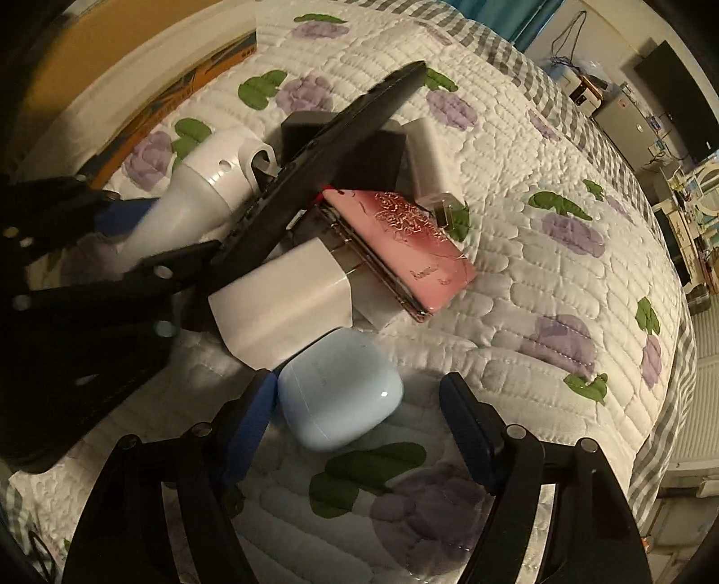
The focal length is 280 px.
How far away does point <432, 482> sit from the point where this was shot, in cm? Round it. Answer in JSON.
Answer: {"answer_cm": 8}
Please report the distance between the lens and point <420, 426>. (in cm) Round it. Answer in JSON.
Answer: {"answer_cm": 10}
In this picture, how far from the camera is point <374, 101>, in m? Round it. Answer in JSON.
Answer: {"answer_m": 0.08}
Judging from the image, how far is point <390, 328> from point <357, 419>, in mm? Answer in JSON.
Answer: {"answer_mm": 53}
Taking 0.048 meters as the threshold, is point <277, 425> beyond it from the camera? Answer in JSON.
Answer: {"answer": true}
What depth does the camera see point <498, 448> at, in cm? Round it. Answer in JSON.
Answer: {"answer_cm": 6}
